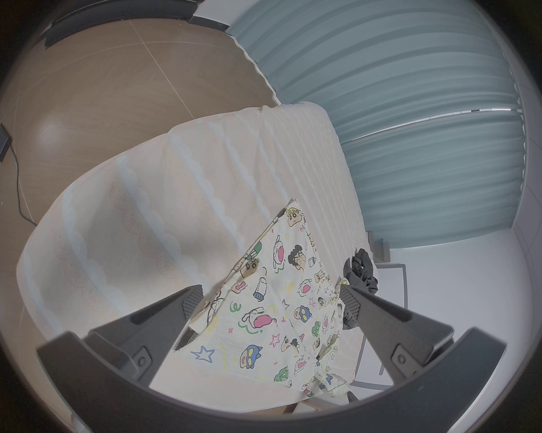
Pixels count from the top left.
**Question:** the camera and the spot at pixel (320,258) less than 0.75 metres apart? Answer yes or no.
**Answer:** Yes.

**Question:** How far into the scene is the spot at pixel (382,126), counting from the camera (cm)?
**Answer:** 96.3 centimetres.

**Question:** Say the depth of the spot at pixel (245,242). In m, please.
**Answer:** 0.214 metres or so.

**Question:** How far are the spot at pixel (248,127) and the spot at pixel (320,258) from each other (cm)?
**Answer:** It's about 38.3 centimetres.

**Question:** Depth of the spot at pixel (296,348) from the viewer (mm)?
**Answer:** Somewhere near 232 millimetres.

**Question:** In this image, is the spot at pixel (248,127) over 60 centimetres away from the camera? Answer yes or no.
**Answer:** No.

